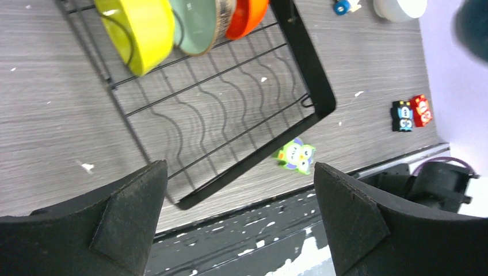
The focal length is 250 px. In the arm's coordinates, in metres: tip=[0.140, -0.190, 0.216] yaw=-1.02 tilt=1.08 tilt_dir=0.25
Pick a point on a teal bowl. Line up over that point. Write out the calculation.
Teal bowl: pixel (205, 24)
Going straight down, the gripper lands at: (166, 169)
Offset right in the image ≈ 0.019 m
Offset up in the image ≈ 0.162 m
Image right, in the arm's axes = (cos(yaw), sin(yaw)) = (cos(-1.02), sin(-1.02)) = (0.523, -0.852)
Image up, in the arm's axes = (-sin(yaw), cos(yaw)) = (0.852, 0.523)
Move = offset right · image right + offset up · image up = 0.019 · (0.523, -0.852) + 0.162 · (0.852, 0.523) = (0.148, 0.069) m
Goal = tip + move = (0.140, -0.190) + (0.148, 0.069) = (0.288, -0.121) m
Distance to move = √(0.148² + 0.069²) = 0.163 m
Lined up before moving (within 0.02 m)? 0.163 ≥ 0.02, so no
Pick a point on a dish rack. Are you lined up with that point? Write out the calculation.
Dish rack: pixel (217, 107)
Going straight down, the gripper lands at: (166, 169)
Offset right in the image ≈ 0.069 m
Offset up in the image ≈ 0.090 m
Image right, in the arm's axes = (cos(yaw), sin(yaw)) = (cos(-1.02), sin(-1.02)) = (0.523, -0.852)
Image up, in the arm's axes = (-sin(yaw), cos(yaw)) = (0.852, 0.523)
Move = offset right · image right + offset up · image up = 0.069 · (0.523, -0.852) + 0.090 · (0.852, 0.523) = (0.113, -0.012) m
Goal = tip + move = (0.140, -0.190) + (0.113, -0.012) = (0.253, -0.202) m
Distance to move = √(0.113² + (-0.012)²) = 0.114 m
Lined up (within 0.02 m)? 0.114 ≥ 0.02, so no
